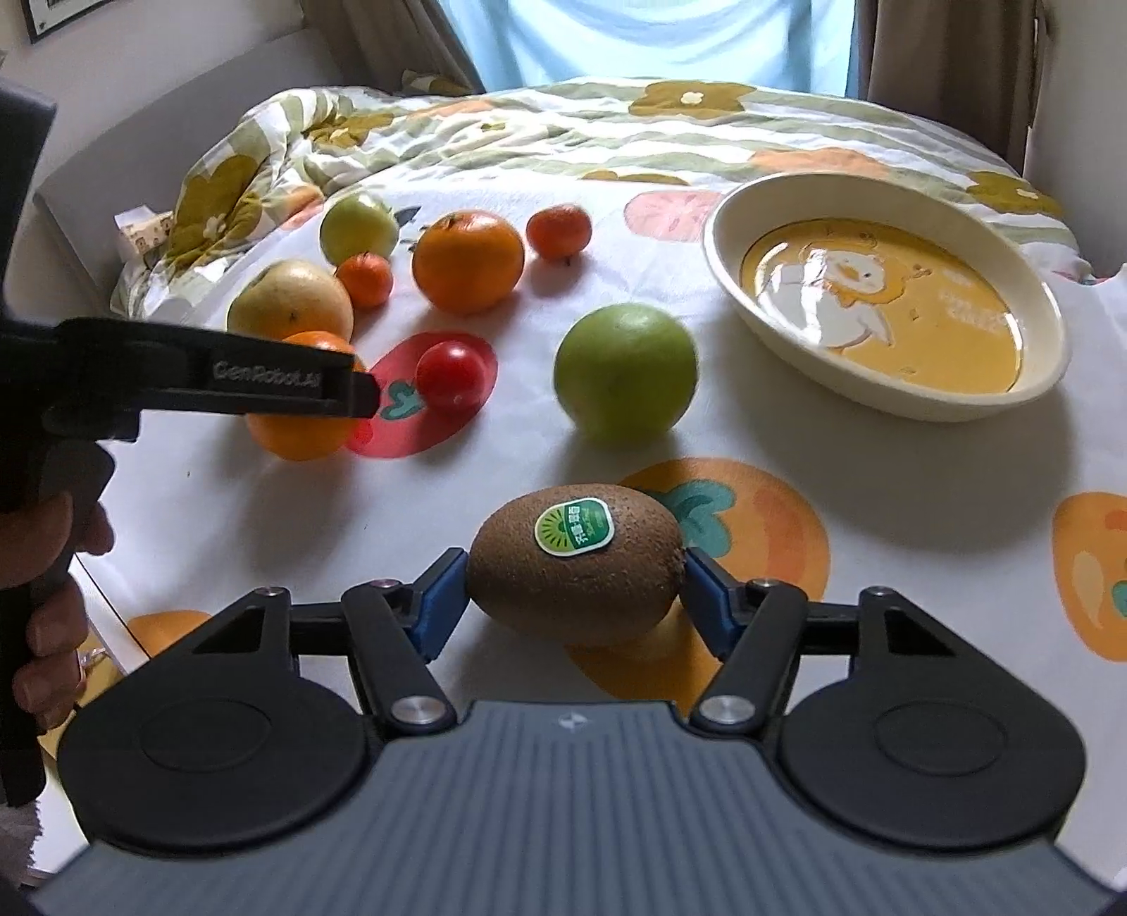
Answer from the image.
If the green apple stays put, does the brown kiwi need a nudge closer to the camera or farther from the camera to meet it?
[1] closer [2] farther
2
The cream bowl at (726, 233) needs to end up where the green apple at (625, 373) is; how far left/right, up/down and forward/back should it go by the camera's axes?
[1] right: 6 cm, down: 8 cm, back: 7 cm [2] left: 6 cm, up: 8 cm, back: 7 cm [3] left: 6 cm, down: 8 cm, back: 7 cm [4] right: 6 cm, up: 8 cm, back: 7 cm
3
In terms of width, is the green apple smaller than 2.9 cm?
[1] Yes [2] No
2
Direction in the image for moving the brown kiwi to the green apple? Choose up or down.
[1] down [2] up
2
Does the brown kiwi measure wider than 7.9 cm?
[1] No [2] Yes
1
